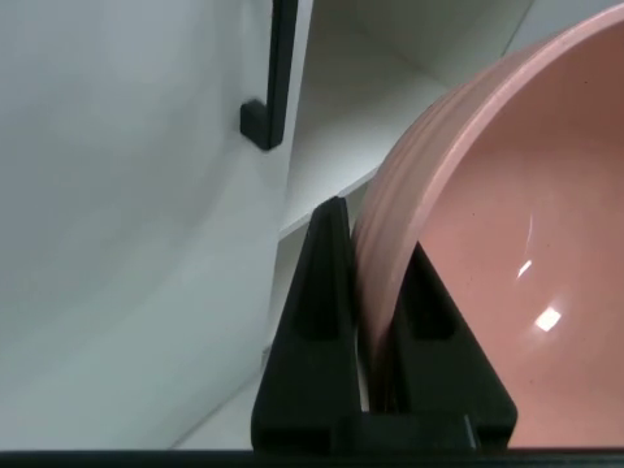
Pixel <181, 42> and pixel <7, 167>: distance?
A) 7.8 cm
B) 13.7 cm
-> A)
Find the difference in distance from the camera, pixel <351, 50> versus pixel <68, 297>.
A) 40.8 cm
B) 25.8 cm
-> A)
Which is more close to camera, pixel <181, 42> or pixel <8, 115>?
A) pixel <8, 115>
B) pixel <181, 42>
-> A)
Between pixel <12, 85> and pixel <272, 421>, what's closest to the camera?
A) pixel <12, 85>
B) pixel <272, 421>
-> B)
